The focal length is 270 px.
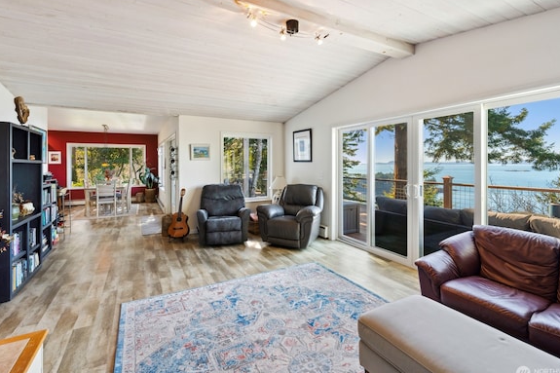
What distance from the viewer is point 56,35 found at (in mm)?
2667

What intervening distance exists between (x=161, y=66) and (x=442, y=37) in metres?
3.33

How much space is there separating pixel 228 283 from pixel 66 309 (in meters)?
1.48

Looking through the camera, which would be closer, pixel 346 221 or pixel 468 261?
pixel 468 261

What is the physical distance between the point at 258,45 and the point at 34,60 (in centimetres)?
252

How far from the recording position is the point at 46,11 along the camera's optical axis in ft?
7.77

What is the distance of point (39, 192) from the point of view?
346cm

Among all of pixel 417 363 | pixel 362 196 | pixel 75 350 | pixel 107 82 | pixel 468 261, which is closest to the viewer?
pixel 417 363

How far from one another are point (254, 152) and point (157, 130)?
4.73 meters

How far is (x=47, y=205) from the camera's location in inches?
152

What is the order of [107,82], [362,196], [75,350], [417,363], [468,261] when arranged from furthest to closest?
1. [362,196]
2. [107,82]
3. [468,261]
4. [75,350]
5. [417,363]

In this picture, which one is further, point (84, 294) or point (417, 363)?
point (84, 294)

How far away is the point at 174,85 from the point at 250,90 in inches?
44.2

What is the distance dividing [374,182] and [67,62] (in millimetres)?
4200

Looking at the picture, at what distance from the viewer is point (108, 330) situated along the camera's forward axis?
7.19 ft

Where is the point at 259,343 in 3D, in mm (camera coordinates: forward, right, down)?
(2035, -151, 1153)

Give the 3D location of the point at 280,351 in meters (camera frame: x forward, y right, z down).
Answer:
(1.95, 0.00, 1.16)

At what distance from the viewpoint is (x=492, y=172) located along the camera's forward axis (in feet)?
9.44

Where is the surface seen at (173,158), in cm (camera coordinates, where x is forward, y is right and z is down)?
(603, -234, -62)

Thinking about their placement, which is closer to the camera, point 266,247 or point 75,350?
point 75,350

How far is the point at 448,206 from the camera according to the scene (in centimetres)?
329

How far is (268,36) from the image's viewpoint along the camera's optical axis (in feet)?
9.95

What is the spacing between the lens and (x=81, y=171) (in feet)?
29.4
